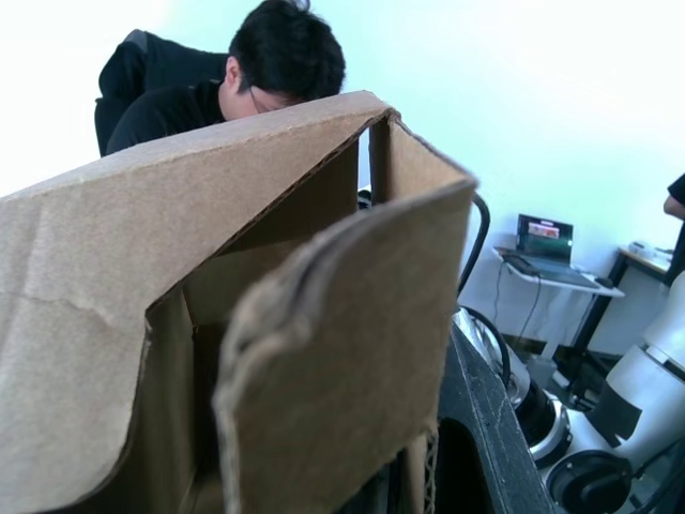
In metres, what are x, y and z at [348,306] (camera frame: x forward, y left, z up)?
(0.085, -0.001, -0.010)

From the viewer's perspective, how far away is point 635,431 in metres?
0.332

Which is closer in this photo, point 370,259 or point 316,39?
point 370,259

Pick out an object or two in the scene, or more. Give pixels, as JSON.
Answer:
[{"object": "box", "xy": [214, 311]}]

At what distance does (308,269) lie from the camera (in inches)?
2.84

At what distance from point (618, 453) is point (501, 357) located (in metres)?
0.128

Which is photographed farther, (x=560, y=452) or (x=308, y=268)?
(x=560, y=452)

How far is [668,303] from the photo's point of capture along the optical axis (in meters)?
0.342

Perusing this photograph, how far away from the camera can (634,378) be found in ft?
1.104

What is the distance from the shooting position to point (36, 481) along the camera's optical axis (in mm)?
68

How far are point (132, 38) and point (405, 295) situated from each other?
108.1cm

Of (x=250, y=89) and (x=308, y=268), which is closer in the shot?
(x=308, y=268)

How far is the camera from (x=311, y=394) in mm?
89

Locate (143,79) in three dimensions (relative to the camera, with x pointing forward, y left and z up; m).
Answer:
(0.943, 0.451, 0.399)

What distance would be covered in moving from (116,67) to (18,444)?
3.545ft

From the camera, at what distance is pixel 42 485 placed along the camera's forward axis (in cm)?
6.8

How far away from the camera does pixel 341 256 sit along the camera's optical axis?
71 mm

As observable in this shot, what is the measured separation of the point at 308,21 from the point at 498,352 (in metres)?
0.720
